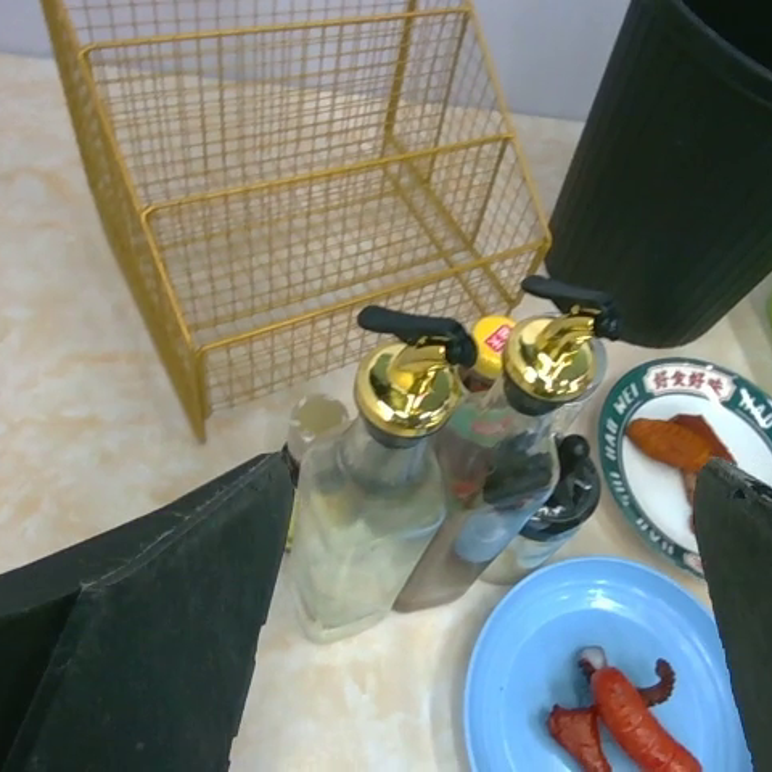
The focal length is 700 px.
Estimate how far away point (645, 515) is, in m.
0.525
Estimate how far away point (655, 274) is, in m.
0.549
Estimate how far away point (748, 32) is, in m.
0.566
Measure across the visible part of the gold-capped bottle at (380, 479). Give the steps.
Physical span ≈ 6.4 cm
Edges: (300, 465), (444, 491)
Span in pixels = √((444 - 300)² + (491 - 465)²) = 146 px
